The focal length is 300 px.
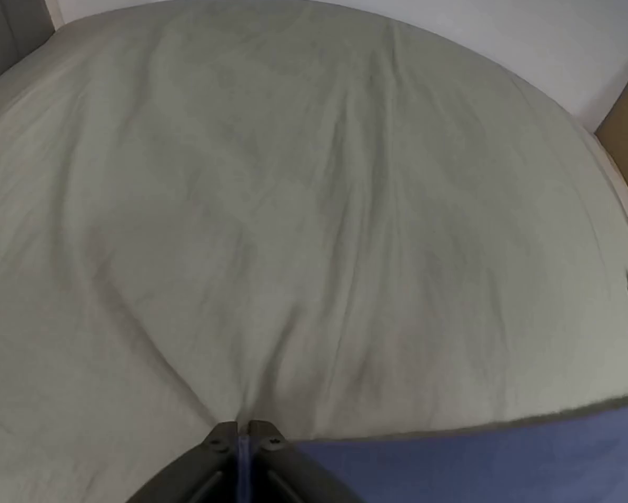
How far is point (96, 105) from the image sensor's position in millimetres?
191

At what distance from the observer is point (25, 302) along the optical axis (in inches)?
3.87

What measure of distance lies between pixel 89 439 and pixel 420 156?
0.854ft

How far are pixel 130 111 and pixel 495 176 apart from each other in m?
0.299

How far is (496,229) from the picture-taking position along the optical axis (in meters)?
0.193

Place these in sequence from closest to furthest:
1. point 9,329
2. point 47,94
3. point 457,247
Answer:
1. point 9,329
2. point 457,247
3. point 47,94

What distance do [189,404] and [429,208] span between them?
6.77 inches

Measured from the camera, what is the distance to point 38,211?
0.417 ft

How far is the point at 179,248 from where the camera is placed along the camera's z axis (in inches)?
5.21

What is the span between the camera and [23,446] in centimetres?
6.4

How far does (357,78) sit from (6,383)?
13.87 inches

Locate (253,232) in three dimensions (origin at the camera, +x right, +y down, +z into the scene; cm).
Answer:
(-2.9, -1.0, 14.6)

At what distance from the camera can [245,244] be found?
0.141 m

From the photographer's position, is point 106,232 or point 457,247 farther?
point 457,247

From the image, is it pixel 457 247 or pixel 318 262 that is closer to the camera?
pixel 318 262

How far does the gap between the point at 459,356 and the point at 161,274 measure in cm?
14.9

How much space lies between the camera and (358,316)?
13.4cm

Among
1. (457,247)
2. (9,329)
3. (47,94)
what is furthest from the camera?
(47,94)

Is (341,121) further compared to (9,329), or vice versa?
(341,121)

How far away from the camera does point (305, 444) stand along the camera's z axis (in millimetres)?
108

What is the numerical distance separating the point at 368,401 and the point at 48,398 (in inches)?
5.50

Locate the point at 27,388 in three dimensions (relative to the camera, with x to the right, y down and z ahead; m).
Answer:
(-0.124, 0.057, 0.078)

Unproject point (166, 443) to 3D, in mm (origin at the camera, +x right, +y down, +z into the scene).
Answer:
(-53, 72, 86)
